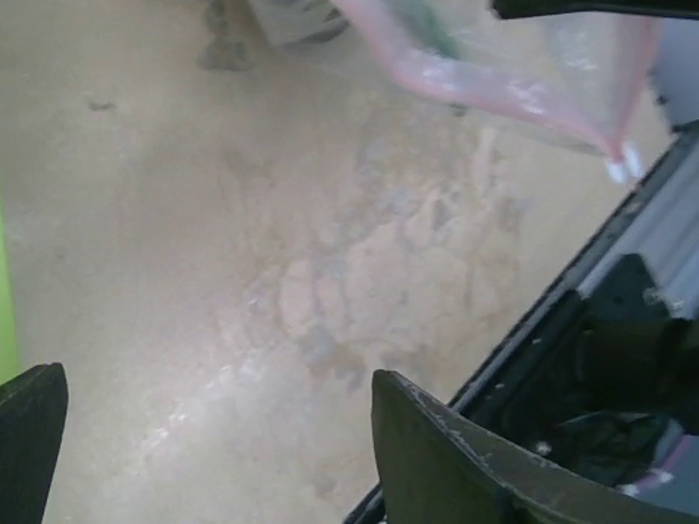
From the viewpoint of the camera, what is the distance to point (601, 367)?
44.6cm

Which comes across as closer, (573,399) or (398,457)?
(398,457)

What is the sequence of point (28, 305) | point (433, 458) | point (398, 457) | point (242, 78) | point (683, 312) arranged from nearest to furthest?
point (433, 458)
point (398, 457)
point (28, 305)
point (242, 78)
point (683, 312)

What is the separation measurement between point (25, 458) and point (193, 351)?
202 millimetres

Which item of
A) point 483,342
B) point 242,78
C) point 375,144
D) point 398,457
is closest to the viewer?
point 398,457

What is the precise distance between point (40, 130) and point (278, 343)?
0.530 ft

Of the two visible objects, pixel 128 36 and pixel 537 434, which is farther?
pixel 537 434

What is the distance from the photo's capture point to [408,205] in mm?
408

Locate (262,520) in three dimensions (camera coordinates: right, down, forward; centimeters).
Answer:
(-4.5, 13.4, 32.3)

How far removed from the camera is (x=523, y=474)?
89mm

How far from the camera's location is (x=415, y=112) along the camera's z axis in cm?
42.0

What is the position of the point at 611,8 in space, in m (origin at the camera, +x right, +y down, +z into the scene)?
(0.075, -0.074, 0.200)

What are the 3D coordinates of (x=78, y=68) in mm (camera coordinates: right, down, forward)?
(-130, -94, 291)

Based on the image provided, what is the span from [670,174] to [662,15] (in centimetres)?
42.3

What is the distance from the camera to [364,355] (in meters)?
0.374

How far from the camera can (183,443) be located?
0.990 ft

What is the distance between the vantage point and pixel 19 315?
0.861 feet

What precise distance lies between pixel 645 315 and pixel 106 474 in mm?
421

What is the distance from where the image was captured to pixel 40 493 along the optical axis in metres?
0.120

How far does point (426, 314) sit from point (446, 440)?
0.308m

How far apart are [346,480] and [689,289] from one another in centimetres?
37.0

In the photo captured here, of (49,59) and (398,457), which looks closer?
(398,457)

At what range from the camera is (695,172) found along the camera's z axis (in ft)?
1.988
